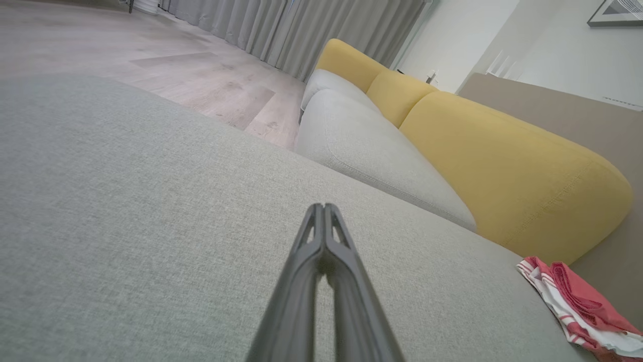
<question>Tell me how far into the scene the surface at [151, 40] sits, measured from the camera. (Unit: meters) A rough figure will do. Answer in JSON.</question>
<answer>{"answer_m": 1.75}</answer>
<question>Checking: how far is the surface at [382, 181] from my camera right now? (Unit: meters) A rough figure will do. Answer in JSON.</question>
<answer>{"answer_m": 0.63}</answer>
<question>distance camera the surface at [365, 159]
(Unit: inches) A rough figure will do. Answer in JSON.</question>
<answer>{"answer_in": 26}</answer>
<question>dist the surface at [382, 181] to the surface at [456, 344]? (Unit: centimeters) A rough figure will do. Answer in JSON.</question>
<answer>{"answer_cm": 45}</answer>
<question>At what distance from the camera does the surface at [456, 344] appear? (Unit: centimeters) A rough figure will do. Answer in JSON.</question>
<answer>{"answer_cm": 22}</answer>
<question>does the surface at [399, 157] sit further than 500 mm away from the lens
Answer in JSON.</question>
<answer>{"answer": true}</answer>
